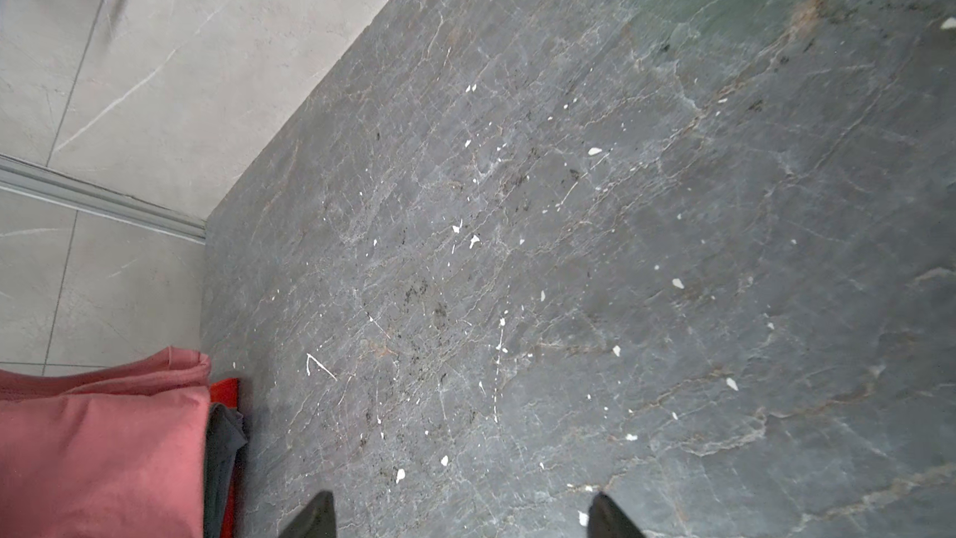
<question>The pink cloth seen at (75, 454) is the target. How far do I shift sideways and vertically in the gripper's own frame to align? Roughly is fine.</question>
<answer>left: 34 cm; down: 18 cm</answer>
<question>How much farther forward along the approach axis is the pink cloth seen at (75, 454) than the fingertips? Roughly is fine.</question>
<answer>about 18 cm</answer>
